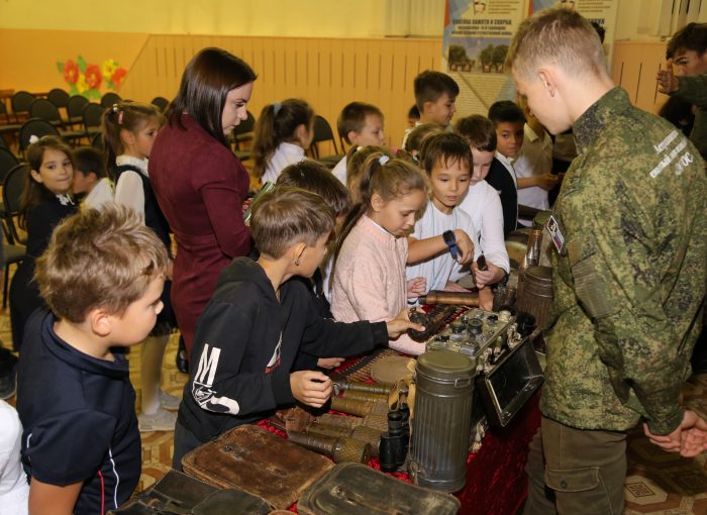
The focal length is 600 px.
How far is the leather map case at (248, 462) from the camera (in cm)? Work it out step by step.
Edge pixels: (182, 468), (333, 464)
Real span ≈ 35.3 cm
Span in pixels = √((333 − 182)² + (468 − 464)²) = 151 px
Depth = focal length × real span ÷ span in pixels = 600 × 35.3 ÷ 151 = 140.3 cm
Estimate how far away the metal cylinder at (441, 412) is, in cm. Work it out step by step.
Edge pixels: (446, 350), (436, 489)
Real span ≈ 32.4 cm
Span in pixels = √((446 − 436)² + (489 − 350)²) = 139 px
Depth = focal length × real span ÷ span in pixels = 600 × 32.4 ÷ 139 = 139.9 cm
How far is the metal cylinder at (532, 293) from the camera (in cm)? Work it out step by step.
Edge pixels: (543, 266), (538, 327)
Real span ≈ 20.5 cm
Span in pixels = √((543 − 538)² + (327 − 266)²) = 61 px
Depth = focal length × real span ÷ span in pixels = 600 × 20.5 ÷ 61 = 201.6 cm
